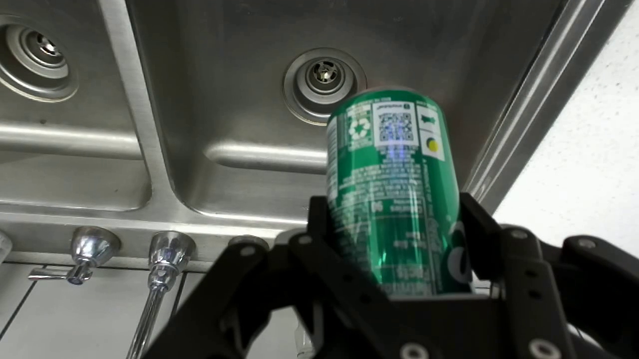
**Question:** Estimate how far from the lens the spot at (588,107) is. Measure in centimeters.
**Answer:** about 36 cm

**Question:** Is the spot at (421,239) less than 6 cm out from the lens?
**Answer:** no

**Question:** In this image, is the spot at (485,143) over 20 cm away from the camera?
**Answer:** yes

